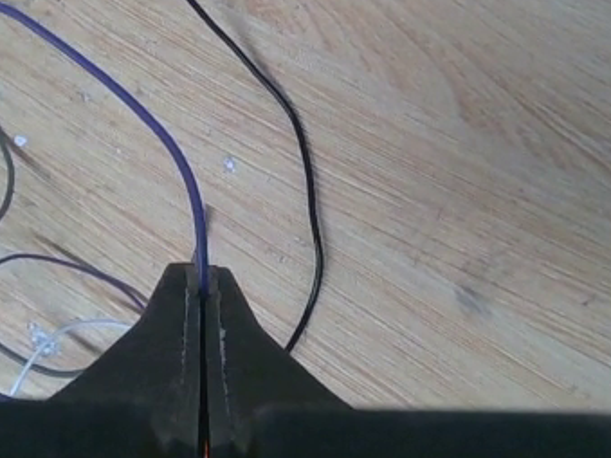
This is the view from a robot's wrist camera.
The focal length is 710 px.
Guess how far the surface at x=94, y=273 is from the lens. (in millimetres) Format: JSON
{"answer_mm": 283}
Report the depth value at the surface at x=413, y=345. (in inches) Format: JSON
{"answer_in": 11}
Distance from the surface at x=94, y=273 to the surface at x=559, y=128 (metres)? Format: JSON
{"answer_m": 0.19}
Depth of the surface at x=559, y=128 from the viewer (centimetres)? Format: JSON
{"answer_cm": 26}
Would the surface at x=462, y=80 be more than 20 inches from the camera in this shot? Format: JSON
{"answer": false}
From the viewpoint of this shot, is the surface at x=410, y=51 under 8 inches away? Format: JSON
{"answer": false}
